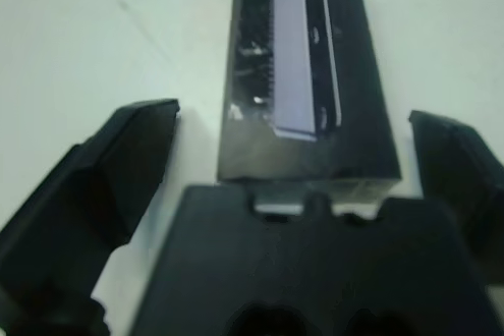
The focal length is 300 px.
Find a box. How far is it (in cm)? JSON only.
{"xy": [305, 128], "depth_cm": 9.3}
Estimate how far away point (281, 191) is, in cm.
8.9
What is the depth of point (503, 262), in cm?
6.8
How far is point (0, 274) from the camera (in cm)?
4.8
